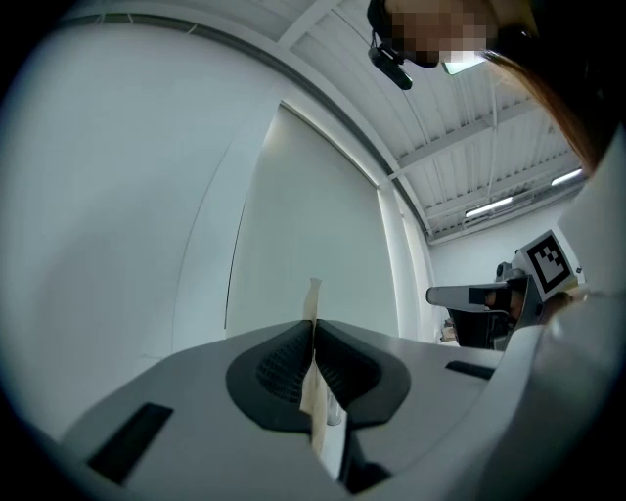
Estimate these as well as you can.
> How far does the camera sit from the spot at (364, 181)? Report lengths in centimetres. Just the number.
163.7
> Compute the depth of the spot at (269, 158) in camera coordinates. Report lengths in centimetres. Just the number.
67.9
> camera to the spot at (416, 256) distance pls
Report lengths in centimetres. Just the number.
222.1
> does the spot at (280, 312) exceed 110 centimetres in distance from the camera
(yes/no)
No
